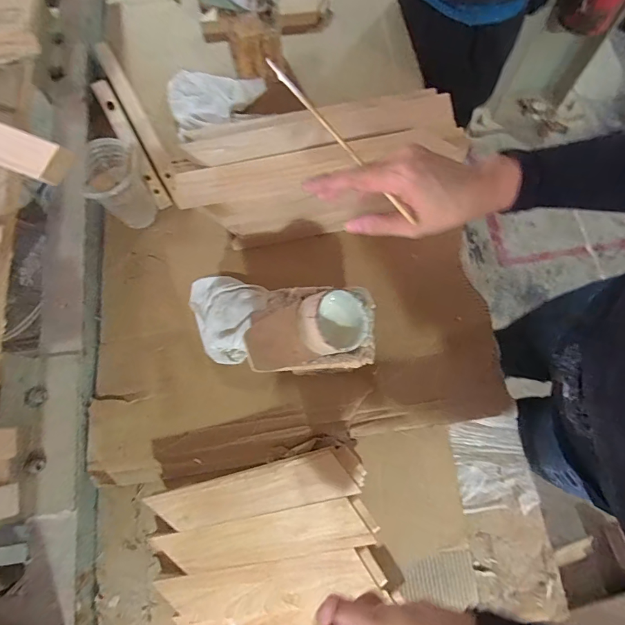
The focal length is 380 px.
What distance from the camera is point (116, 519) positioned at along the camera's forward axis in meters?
0.601

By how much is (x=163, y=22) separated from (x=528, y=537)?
1287 millimetres

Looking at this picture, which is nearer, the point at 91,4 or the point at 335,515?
the point at 335,515

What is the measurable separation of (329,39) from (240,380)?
0.786m

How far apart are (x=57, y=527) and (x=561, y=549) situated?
1.263 meters

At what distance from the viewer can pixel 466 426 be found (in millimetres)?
636

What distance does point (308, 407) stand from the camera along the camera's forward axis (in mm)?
639

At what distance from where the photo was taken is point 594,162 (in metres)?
0.312

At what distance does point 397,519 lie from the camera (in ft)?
1.973

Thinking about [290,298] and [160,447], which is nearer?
[290,298]

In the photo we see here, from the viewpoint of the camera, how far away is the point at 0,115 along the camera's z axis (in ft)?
1.755

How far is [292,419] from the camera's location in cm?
63.4

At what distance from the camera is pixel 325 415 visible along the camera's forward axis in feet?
2.082

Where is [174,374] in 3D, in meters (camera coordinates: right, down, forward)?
(-0.236, 0.106, 0.657)

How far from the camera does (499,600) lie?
1.849 feet

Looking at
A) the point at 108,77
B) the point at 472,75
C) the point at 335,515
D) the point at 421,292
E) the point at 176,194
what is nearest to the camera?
the point at 335,515

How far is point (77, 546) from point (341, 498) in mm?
402

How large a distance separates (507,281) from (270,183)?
1.130 m

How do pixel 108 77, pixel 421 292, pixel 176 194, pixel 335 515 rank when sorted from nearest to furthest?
pixel 335 515 → pixel 176 194 → pixel 421 292 → pixel 108 77

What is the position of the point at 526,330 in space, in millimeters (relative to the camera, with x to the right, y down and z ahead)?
(399, 33, 715)

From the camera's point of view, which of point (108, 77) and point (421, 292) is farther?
point (108, 77)

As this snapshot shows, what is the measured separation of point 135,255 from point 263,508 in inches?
20.10

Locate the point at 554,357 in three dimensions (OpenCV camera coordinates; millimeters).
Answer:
(294, 55, 465)
